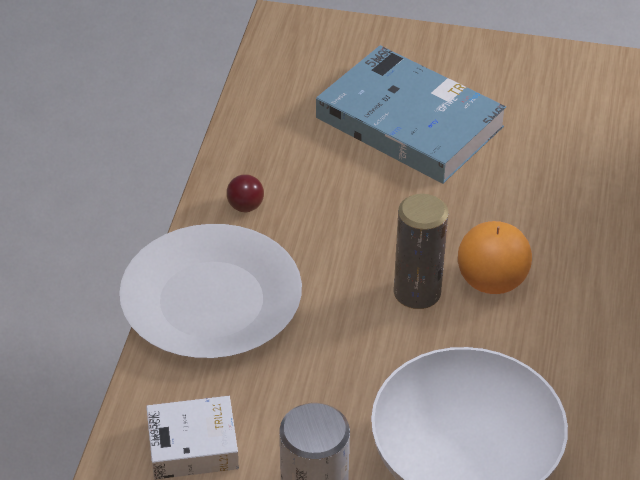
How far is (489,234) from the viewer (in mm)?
1696

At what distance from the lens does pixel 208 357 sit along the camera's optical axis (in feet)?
5.384

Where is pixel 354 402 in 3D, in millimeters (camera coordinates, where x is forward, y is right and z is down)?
(1627, 36, 170)

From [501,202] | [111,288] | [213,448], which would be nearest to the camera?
[213,448]

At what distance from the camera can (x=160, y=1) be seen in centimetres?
311.3

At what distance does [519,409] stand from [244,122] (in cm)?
55.9

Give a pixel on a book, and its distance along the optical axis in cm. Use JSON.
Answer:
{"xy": [410, 113], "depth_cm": 190.1}

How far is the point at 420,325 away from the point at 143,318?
0.994 feet

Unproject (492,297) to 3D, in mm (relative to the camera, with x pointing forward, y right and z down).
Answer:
(1733, 193, 64)

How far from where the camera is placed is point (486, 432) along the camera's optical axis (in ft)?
5.233

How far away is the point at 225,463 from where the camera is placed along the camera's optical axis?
1.555 metres

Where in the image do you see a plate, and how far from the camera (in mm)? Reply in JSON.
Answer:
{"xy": [210, 290], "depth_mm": 1732}

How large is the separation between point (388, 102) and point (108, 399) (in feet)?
1.767

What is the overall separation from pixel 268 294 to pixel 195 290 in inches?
3.23

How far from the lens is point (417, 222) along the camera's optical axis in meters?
1.625

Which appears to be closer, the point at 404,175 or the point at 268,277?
the point at 268,277

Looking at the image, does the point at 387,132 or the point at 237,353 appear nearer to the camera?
the point at 237,353

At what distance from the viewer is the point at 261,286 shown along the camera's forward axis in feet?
5.697

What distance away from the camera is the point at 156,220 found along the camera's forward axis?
8.783ft
